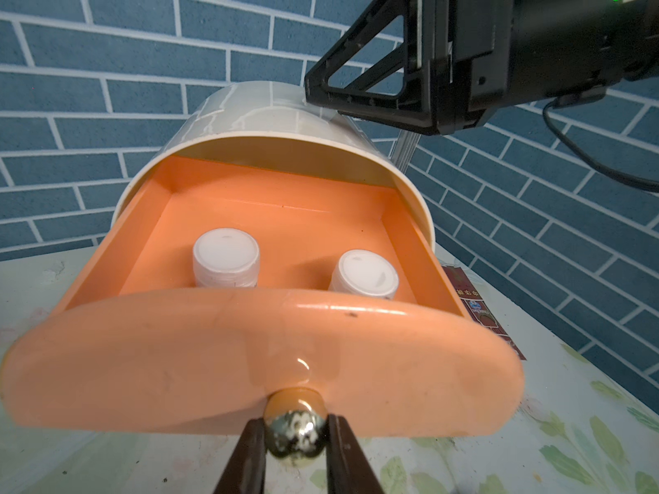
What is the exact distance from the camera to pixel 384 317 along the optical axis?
3.28 inches

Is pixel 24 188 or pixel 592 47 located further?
pixel 24 188

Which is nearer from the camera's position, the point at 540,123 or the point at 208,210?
the point at 208,210

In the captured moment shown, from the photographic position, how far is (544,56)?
13.9cm

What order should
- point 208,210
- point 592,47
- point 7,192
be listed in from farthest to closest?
point 7,192 → point 208,210 → point 592,47

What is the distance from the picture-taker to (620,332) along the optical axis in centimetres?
49.2

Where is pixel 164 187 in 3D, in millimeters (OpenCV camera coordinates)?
(-116, -38, 183)

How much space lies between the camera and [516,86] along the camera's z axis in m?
0.15

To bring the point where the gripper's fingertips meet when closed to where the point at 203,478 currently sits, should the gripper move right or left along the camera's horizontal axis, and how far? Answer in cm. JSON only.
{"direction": "left", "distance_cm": 10.0}

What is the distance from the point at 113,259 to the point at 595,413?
578 millimetres

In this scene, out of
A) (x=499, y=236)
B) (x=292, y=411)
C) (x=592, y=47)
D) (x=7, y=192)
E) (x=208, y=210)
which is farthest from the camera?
(x=499, y=236)

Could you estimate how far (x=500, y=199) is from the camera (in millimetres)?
595

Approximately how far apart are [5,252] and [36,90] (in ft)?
0.70

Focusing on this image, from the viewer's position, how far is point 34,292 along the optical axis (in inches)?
11.95

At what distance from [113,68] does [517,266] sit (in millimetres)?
722

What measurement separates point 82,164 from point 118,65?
0.422 feet

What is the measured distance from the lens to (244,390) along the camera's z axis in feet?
0.28

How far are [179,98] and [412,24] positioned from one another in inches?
13.67

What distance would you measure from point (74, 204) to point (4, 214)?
2.92 inches

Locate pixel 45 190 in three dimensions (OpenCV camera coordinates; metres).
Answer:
(-0.376, -0.070, 0.328)

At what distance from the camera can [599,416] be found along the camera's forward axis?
0.40 m

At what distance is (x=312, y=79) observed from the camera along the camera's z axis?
0.599ft

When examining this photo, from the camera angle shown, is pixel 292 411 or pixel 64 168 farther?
pixel 64 168

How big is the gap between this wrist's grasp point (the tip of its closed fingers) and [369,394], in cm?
2.6

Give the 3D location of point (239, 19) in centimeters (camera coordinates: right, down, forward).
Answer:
(-12.1, -27.9, 37.1)

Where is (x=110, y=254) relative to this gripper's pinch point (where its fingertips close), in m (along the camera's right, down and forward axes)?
(-0.098, -0.053, 0.035)

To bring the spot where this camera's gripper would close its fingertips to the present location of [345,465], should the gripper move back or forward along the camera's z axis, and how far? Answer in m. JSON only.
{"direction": "back", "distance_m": 0.024}
